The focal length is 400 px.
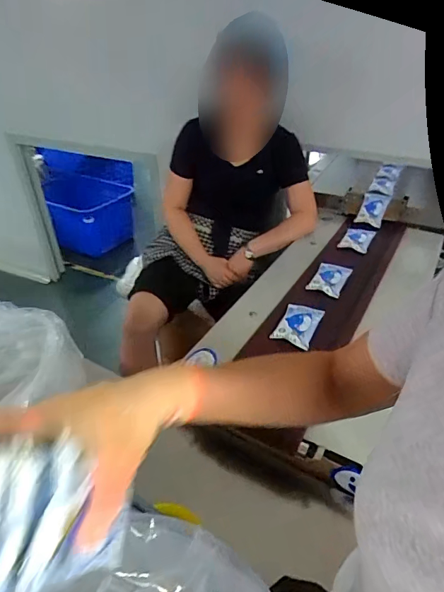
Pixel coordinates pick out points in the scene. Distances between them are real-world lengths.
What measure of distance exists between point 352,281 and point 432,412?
811 millimetres

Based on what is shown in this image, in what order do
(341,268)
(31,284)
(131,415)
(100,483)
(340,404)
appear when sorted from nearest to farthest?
1. (100,483)
2. (131,415)
3. (340,404)
4. (341,268)
5. (31,284)

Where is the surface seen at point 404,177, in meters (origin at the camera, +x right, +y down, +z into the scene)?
(0.561, -0.364, 1.238)

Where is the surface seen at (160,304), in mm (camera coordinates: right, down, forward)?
(-210, 30, 1384)

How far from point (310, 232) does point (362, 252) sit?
17.3cm

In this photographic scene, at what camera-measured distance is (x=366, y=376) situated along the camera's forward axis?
0.39m

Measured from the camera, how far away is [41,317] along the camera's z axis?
0.96m

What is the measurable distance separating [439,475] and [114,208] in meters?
2.81

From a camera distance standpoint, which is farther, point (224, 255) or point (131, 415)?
point (224, 255)

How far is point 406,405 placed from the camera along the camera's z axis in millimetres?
266

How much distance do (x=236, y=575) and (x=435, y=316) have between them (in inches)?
9.77

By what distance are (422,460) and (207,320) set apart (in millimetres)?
1291

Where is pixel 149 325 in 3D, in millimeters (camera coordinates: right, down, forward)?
(-246, 100, 1371)

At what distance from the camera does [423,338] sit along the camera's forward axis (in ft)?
0.93

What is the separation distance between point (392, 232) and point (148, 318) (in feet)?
2.68

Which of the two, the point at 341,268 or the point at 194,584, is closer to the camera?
the point at 194,584

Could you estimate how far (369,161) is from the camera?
147.3 centimetres

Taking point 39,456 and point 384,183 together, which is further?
point 384,183

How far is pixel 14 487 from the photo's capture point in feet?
0.73

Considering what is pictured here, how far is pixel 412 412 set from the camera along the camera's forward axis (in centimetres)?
25.8

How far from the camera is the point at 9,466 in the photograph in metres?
0.22

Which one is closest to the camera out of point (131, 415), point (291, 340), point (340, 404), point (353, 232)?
point (131, 415)

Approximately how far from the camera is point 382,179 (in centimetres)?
134.4
